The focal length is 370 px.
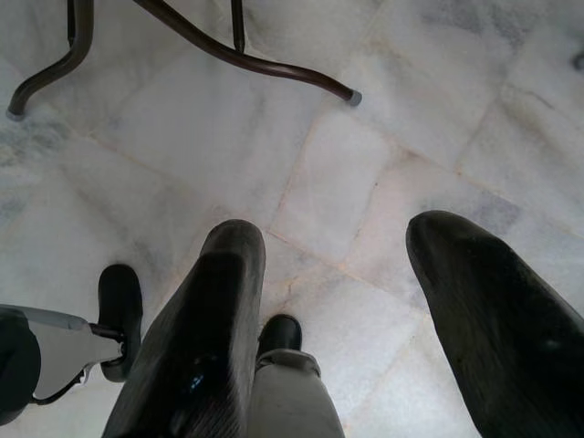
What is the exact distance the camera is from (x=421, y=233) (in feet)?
0.320

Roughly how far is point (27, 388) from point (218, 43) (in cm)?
46.6

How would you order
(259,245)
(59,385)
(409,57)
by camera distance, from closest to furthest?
(259,245)
(59,385)
(409,57)

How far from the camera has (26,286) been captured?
2.123 ft

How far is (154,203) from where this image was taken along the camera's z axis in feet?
2.157

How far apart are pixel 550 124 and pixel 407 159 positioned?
0.907ft

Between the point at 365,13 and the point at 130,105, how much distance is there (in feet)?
1.555

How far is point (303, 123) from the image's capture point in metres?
0.669

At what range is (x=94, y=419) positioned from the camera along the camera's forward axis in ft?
2.061

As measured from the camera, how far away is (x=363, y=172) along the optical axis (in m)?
0.661

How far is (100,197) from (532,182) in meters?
0.779

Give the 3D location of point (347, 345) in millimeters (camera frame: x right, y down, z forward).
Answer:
(94, 218, 630)

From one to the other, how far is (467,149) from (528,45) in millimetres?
240

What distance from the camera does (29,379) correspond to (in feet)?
1.092

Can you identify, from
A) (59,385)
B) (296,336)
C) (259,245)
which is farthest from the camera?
(296,336)

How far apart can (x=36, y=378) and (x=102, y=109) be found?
1.619ft

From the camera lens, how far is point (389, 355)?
628mm

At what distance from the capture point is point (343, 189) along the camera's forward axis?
658 mm

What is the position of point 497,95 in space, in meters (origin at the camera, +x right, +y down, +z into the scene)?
(0.382, -0.228, 0.680)

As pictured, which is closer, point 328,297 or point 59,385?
point 59,385

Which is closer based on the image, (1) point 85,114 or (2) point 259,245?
(2) point 259,245

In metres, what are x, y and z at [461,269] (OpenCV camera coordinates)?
(0.034, 0.010, 0.074)

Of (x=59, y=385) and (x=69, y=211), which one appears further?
(x=69, y=211)
